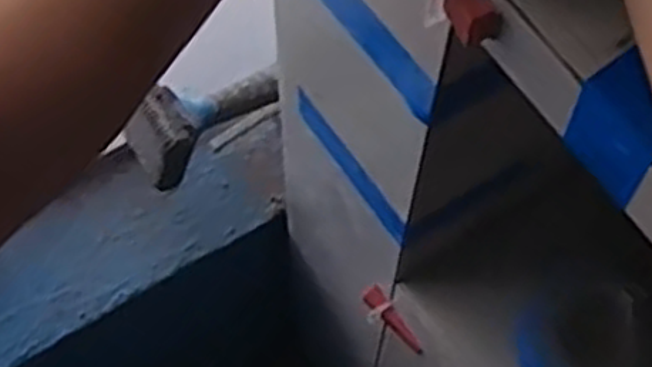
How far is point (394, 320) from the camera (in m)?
0.828
